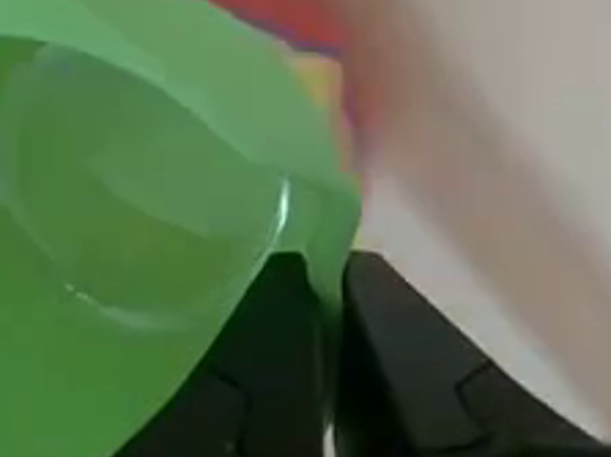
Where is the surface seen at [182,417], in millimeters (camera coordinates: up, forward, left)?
(-14, 68, 9)

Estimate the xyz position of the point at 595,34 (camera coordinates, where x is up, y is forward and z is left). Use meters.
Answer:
(0.056, 0.261, -0.082)

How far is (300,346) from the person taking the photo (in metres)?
0.081

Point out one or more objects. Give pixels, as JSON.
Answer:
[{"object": "green measuring cup", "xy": [17, 195]}]

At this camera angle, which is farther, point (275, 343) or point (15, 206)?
point (15, 206)

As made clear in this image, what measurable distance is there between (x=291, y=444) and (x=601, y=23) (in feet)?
0.736

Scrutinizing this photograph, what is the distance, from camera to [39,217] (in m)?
0.137

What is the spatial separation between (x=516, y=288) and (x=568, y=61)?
78 millimetres

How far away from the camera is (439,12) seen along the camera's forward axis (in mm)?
265

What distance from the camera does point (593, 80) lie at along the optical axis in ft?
0.878

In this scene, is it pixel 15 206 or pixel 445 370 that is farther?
pixel 15 206

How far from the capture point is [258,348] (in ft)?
0.266

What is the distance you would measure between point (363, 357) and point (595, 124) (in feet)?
0.694

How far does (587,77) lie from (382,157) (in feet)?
0.215

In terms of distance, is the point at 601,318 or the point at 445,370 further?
the point at 601,318

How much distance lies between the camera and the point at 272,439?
0.216 feet

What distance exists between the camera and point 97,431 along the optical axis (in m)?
0.132

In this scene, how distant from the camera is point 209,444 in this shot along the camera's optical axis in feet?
0.211
